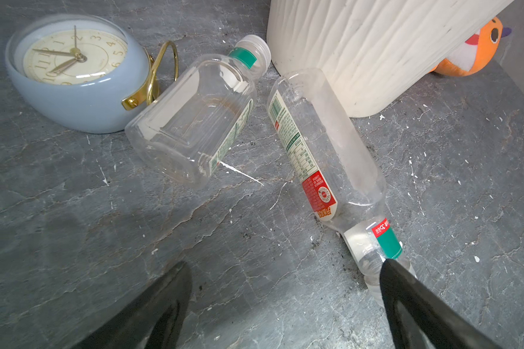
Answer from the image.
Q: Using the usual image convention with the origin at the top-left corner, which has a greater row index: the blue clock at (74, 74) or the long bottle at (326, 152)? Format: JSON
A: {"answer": "the long bottle"}
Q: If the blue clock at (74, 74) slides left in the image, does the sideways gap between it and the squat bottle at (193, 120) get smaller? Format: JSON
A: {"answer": "no"}
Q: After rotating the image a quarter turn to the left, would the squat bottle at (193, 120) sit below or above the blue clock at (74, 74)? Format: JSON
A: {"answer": "above"}
